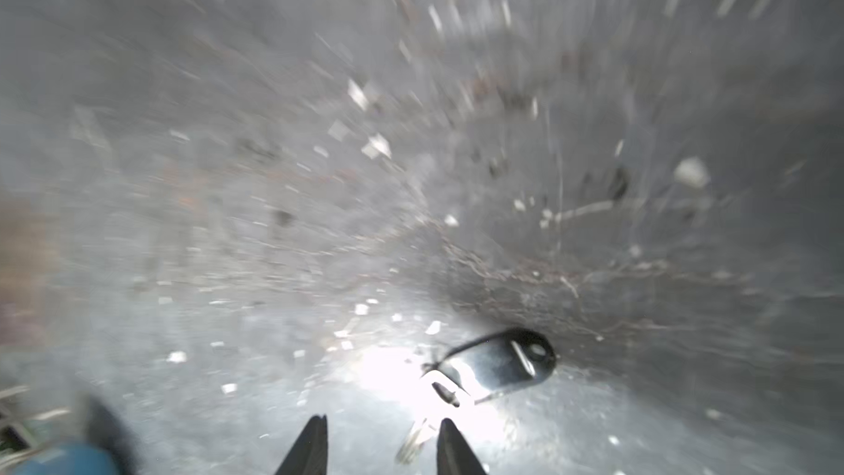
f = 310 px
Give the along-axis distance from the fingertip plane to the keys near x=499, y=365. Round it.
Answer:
3 cm.
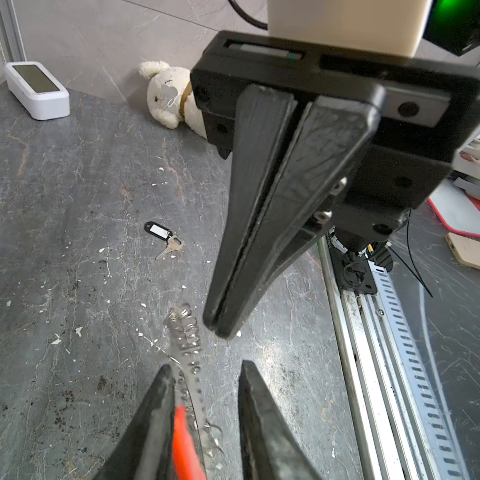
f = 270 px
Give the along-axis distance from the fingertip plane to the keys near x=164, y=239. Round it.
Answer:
32 cm.
